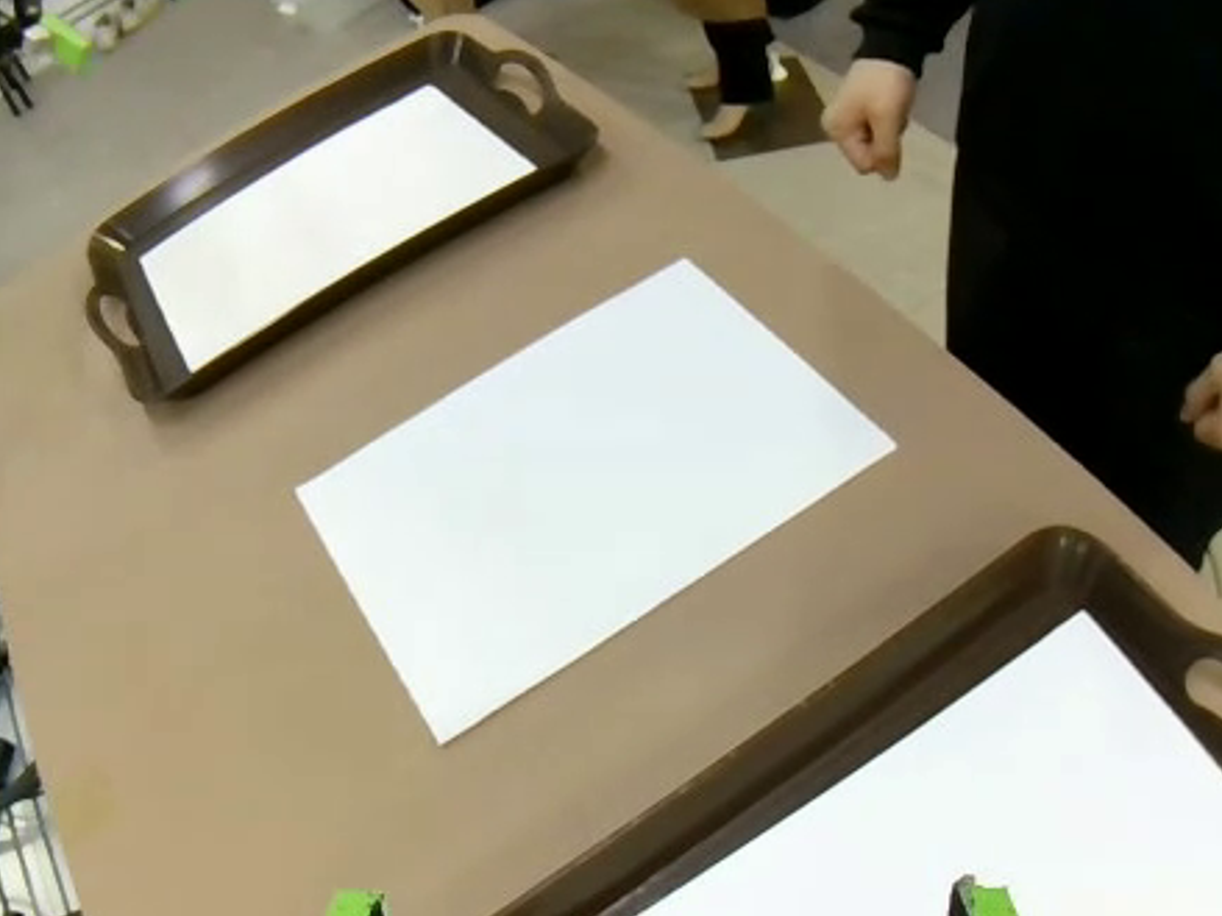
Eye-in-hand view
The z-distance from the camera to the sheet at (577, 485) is 56.4 cm.
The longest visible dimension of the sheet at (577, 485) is 29.3 cm.
